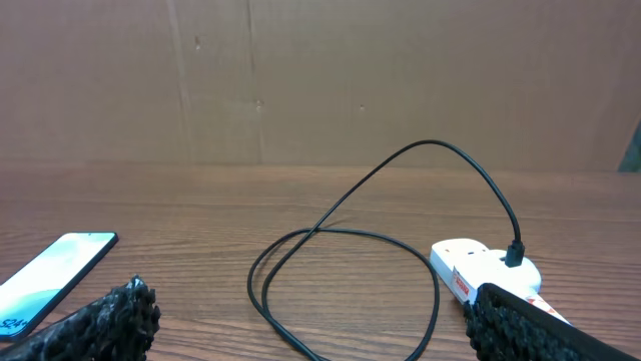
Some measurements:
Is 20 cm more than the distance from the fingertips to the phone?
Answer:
no
